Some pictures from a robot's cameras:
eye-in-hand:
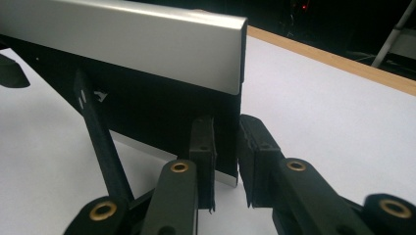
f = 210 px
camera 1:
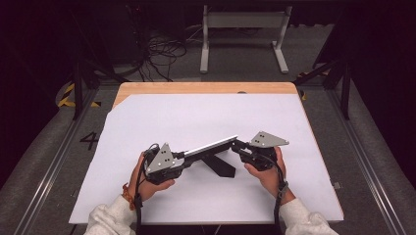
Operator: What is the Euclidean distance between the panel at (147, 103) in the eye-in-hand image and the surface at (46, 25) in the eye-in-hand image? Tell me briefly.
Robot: About 0.059 m, straight-line.
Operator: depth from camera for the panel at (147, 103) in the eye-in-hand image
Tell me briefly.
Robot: Roughly 0.128 m.
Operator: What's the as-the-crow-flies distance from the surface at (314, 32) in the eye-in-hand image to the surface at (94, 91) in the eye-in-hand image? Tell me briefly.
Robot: Looks like 1.724 m.
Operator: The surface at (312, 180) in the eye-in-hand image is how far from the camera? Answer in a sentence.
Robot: The depth is 0.060 m.
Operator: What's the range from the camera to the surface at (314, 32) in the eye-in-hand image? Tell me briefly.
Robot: Around 1.527 m.
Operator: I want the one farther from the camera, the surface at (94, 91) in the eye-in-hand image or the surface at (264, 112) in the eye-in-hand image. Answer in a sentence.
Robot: The surface at (264, 112) in the eye-in-hand image is further.
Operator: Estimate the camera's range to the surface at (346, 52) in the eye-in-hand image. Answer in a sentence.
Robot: It's 1.499 m away.
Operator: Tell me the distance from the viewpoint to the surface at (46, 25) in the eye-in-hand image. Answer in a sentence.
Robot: Its depth is about 0.095 m.
